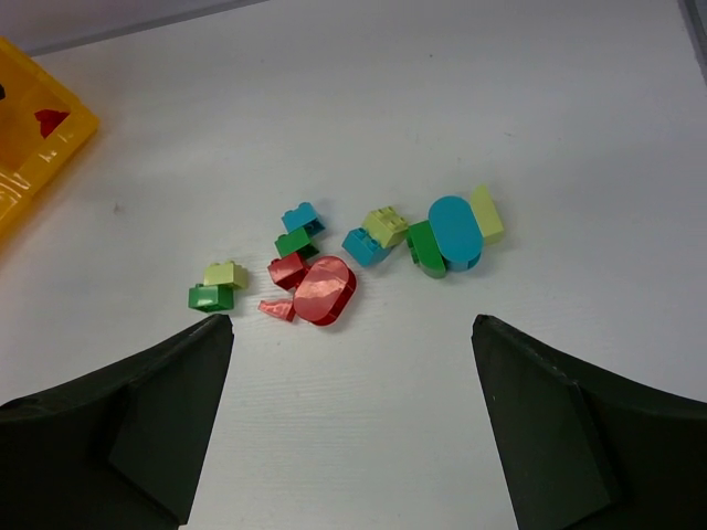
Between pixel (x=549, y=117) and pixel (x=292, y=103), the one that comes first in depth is pixel (x=549, y=117).
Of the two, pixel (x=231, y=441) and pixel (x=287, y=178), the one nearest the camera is pixel (x=231, y=441).
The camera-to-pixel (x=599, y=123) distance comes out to 0.406 meters.
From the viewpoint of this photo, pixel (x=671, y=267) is 0.360 meters away.
